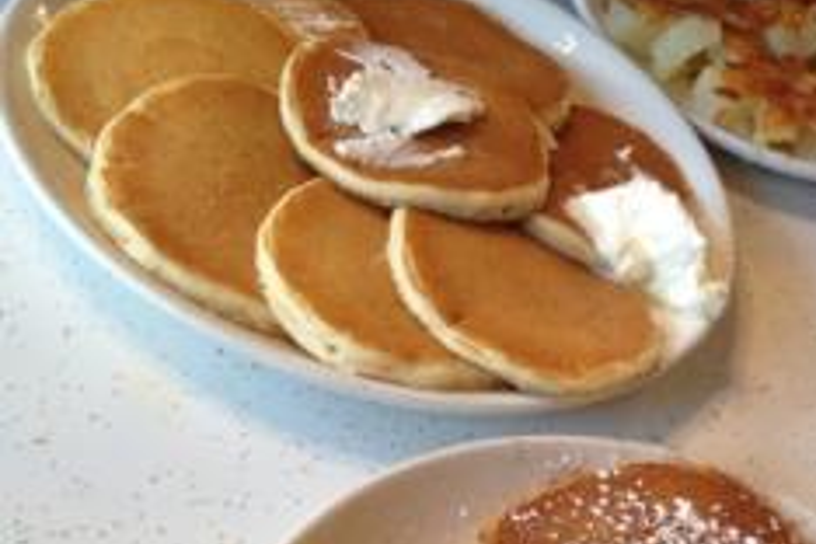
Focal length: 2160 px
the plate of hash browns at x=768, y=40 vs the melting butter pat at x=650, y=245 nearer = melting butter pat
